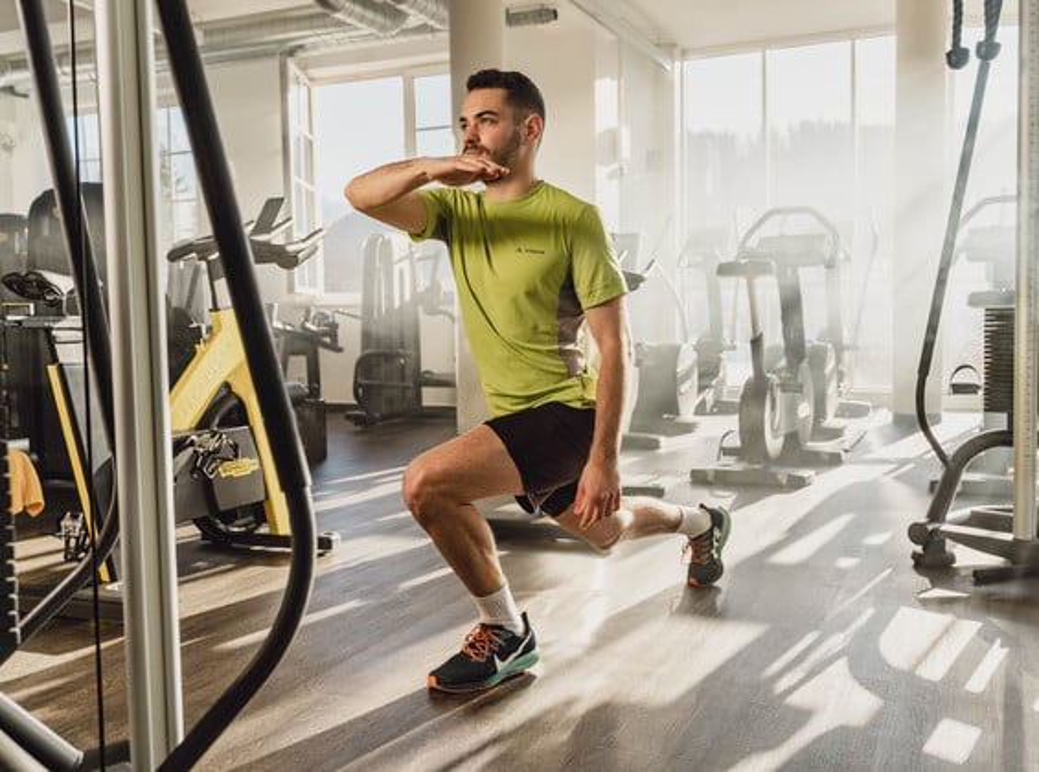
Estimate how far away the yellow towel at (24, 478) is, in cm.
111.2
